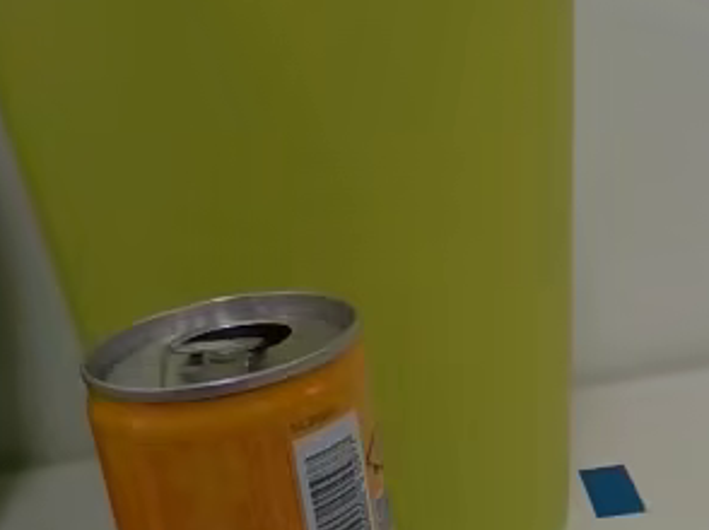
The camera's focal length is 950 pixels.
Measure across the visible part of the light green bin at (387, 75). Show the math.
Real size ≈ 16.1 cm
Edge pixels: (47, 228), (570, 228)
Size in pixels = 570 - 47 = 523 px
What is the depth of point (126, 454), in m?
0.161
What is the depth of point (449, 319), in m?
0.272
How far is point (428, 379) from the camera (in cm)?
27.5
